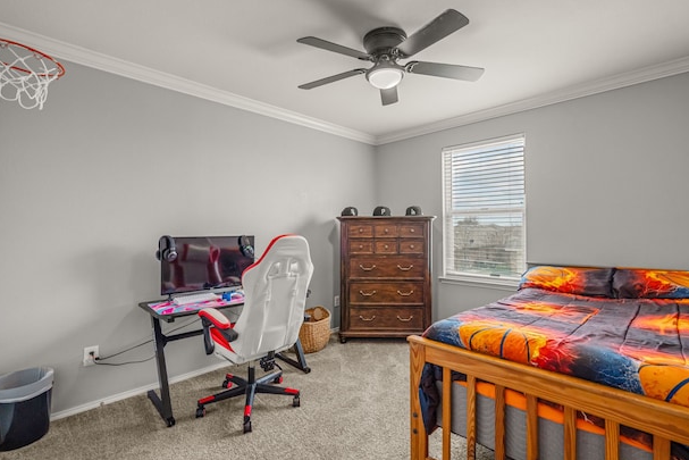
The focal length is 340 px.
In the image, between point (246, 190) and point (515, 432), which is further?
point (246, 190)

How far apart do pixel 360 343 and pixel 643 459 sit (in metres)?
2.73

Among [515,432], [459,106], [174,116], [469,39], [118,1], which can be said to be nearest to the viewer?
[515,432]

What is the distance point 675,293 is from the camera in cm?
237

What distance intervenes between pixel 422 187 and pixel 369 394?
2.57 metres

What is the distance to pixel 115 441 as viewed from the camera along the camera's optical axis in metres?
2.07

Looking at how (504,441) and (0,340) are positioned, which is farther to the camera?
(0,340)

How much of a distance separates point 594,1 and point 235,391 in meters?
3.28

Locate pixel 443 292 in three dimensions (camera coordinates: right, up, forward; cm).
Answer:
(118, -75, 406)

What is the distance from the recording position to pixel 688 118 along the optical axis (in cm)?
258

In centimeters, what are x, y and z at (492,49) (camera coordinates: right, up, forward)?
(105, 128, 241)

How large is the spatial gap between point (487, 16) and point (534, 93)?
1.51 m

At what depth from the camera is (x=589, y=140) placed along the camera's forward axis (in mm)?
3035

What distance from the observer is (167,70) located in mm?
2745

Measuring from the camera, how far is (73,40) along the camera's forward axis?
90.3 inches

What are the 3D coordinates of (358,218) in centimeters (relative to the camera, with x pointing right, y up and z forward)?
(15, 12, 373)

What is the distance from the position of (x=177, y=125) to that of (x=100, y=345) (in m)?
1.81

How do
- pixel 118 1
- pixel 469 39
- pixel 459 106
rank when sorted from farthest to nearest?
pixel 459 106, pixel 469 39, pixel 118 1

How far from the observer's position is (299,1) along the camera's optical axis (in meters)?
1.90

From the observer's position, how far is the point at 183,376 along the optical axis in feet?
9.60

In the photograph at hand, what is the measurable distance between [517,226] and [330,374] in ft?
7.88

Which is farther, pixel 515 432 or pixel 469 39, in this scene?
pixel 469 39

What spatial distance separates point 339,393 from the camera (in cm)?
260
